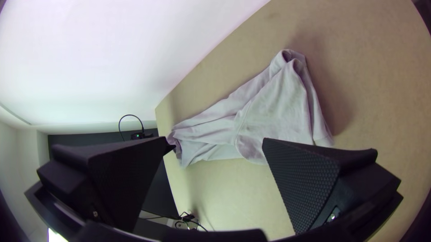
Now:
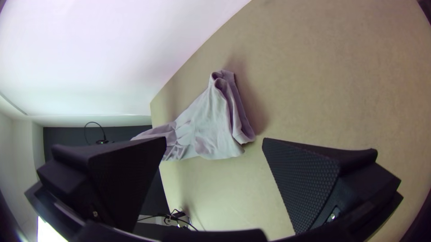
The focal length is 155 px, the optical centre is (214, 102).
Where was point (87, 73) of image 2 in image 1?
[92, 85]
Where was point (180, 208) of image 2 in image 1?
[189, 211]
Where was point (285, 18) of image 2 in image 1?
[289, 32]
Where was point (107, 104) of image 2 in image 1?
[113, 111]
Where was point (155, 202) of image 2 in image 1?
[161, 206]
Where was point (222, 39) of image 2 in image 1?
[226, 51]
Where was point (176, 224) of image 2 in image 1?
[186, 228]
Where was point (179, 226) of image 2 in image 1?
[189, 228]
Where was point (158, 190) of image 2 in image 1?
[165, 191]
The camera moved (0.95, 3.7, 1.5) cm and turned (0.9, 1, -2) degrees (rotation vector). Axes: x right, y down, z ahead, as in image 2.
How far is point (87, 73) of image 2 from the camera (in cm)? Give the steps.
Same point in image 1: (92, 85)
Lens distortion: too large to triangulate
Depth by eye ~ 47.1 cm
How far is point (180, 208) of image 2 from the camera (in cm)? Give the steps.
Same point in image 1: (189, 211)
Lens distortion: too large to triangulate
Depth by eye ~ 64.4 cm
